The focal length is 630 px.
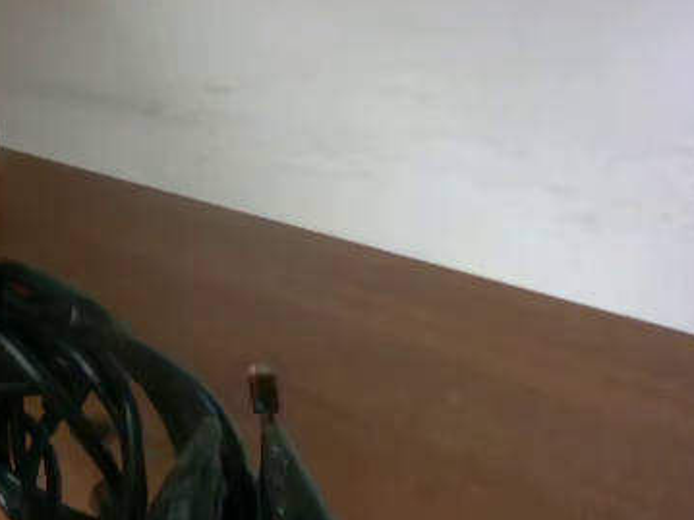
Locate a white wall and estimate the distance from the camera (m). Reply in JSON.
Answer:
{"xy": [449, 101], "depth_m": 0.661}

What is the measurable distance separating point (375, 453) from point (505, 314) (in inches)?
9.35

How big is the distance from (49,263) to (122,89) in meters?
0.280

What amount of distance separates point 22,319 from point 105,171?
0.819 metres

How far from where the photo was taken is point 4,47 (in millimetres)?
922

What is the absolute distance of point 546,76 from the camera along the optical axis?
0.609 meters

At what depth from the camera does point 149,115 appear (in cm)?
85.4

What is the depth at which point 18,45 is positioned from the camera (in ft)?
2.980

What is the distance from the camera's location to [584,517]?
1.606 feet

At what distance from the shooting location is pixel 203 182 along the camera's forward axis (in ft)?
2.854

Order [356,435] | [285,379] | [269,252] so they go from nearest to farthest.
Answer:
[356,435] < [285,379] < [269,252]

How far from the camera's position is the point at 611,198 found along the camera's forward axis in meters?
0.639

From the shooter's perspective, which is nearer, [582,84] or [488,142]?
[582,84]

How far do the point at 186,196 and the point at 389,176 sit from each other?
32.9cm

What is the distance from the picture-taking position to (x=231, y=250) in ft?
2.553

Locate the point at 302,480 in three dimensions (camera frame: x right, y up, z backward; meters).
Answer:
(-0.006, -0.026, -0.076)

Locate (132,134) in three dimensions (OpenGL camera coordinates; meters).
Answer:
(-0.318, 0.186, -0.887)

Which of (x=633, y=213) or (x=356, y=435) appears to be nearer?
(x=356, y=435)

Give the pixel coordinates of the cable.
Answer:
[167, 383]
